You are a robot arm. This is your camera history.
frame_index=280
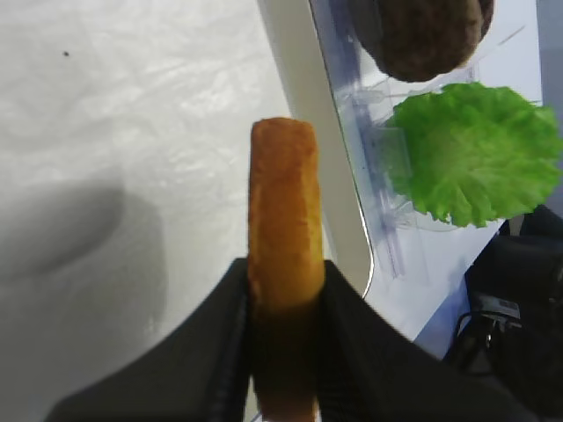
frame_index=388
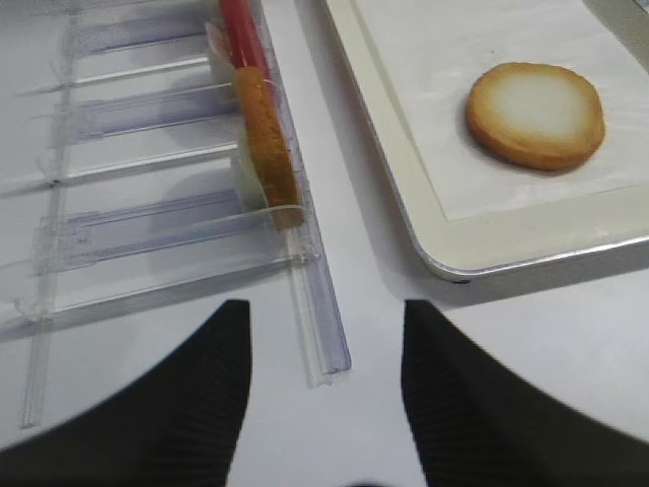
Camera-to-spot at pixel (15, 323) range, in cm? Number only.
30.4
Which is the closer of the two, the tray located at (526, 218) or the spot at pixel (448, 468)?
spot at pixel (448, 468)
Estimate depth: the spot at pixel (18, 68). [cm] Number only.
43.5
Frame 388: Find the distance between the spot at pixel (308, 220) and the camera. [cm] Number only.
33.5
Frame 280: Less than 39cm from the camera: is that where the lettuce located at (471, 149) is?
Yep.
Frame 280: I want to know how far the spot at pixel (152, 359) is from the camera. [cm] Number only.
7.0
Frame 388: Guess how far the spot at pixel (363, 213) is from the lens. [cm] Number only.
33.8
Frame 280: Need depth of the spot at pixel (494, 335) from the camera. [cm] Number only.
50.0
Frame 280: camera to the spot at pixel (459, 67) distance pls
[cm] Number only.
24.6
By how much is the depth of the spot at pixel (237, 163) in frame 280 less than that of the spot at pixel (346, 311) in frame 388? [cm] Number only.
6.0
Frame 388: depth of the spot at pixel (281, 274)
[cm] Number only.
31.5
